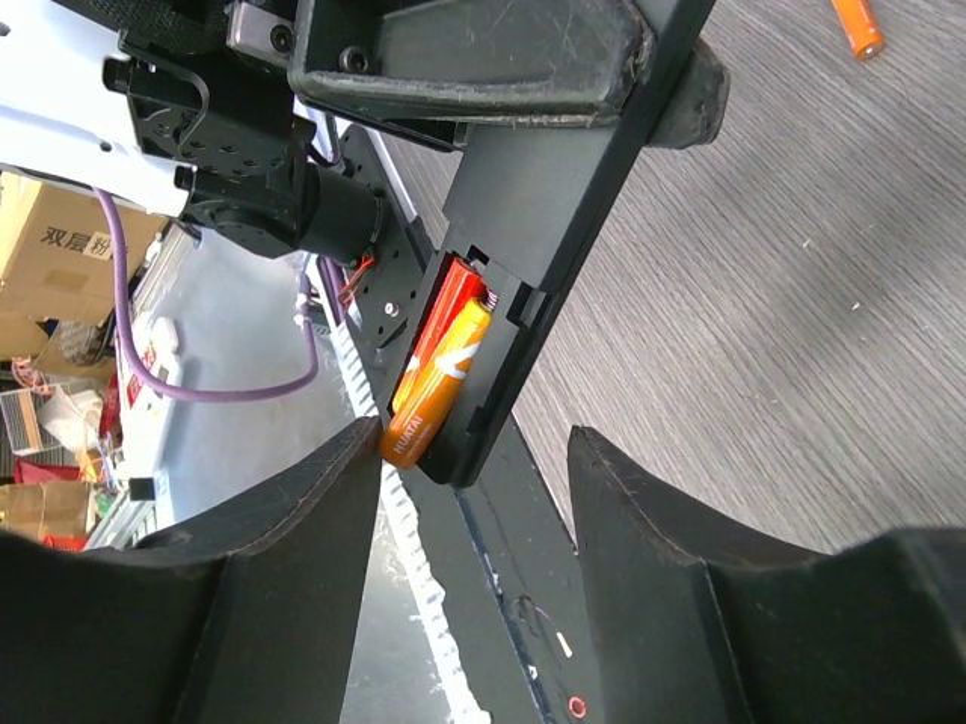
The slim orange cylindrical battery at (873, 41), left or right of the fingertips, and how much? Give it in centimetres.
right 15.8 cm
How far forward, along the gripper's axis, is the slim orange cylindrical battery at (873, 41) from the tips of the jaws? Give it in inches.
6.6 in
